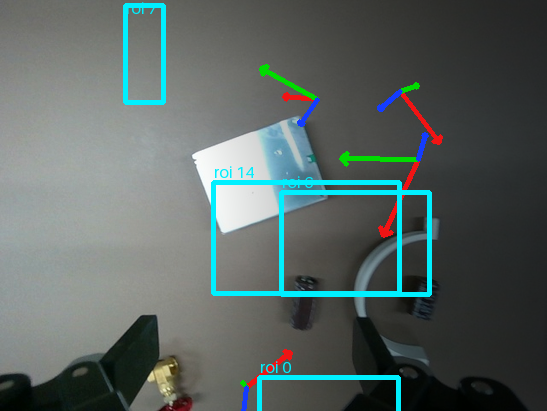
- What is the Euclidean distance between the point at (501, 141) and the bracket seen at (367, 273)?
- Roughly 22.8cm.
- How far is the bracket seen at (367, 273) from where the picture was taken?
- Roughly 40.1cm.
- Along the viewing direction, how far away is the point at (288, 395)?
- Roughly 45.4cm.
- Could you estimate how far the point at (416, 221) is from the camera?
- Roughly 41.5cm.
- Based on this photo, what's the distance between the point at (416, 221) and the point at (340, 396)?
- Roughly 25.9cm.
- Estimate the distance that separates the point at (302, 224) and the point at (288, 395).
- Roughly 23.9cm.
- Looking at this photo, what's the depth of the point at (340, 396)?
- Roughly 45.1cm.
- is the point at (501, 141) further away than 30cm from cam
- Yes.
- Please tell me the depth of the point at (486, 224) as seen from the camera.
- Roughly 41.1cm.
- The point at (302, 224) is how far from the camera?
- Roughly 42.3cm.
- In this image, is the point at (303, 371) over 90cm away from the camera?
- No.
